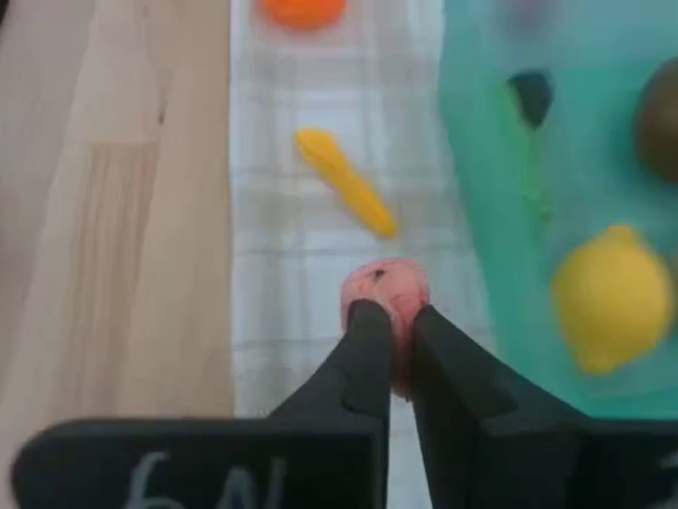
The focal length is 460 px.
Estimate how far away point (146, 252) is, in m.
0.207
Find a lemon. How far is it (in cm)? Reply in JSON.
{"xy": [612, 284], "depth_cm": 16.5}
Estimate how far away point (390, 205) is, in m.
0.216
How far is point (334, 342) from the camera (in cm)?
19.3
